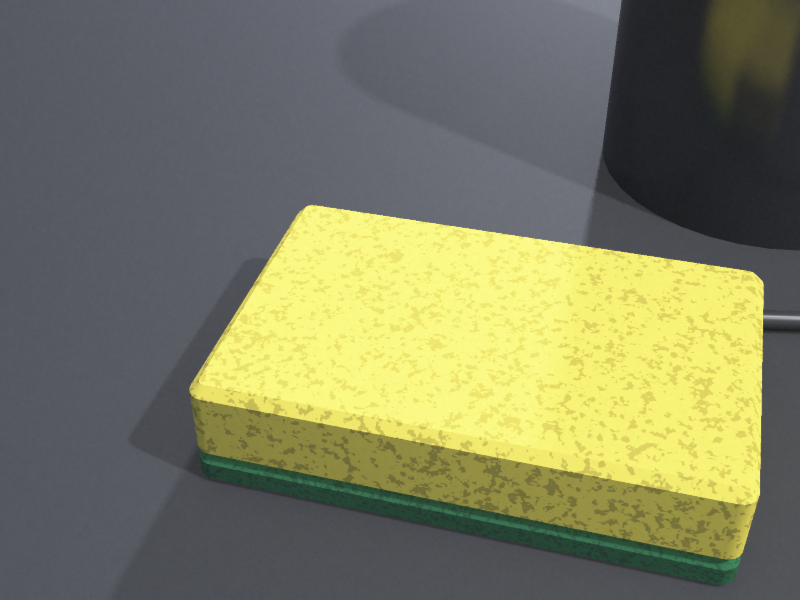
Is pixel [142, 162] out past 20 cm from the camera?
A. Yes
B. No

A.

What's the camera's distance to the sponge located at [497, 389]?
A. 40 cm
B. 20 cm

B.

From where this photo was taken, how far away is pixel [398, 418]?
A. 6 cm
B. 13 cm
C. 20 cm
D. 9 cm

C.

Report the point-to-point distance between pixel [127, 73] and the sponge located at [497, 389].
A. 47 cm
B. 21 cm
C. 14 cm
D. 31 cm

B.

